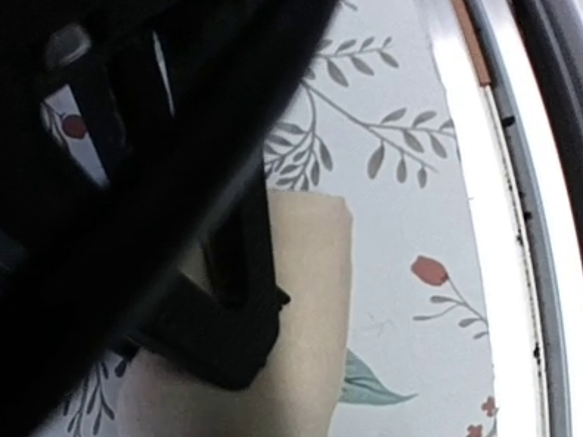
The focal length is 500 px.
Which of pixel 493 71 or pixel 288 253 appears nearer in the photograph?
pixel 288 253

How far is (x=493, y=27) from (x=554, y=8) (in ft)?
0.066

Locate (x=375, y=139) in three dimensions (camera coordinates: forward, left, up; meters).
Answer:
(0.119, -0.020, 0.019)

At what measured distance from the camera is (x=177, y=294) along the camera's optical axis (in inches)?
2.68

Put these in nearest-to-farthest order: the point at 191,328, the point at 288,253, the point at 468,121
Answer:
1. the point at 191,328
2. the point at 288,253
3. the point at 468,121

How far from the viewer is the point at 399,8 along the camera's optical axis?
0.408 feet

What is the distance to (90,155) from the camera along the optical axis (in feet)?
0.432

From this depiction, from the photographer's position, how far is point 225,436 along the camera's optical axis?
0.083 metres

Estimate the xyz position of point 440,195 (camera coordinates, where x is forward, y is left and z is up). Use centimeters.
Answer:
(11.4, -3.5, 0.5)

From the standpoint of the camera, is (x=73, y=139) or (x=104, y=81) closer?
(x=104, y=81)

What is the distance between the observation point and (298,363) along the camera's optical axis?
0.303ft

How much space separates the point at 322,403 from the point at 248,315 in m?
0.028

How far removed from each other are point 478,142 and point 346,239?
50 mm

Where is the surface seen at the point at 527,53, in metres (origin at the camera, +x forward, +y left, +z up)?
(0.138, -0.073, 0.050)

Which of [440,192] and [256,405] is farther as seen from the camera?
[440,192]

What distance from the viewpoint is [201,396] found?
0.275 feet

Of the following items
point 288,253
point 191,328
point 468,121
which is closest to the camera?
point 191,328

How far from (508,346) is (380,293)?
1.52 inches

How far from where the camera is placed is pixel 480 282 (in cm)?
10.8

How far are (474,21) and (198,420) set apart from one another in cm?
13.8

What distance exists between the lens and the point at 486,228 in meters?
0.119

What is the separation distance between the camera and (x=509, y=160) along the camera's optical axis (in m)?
0.140

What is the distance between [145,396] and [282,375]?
0.026 m
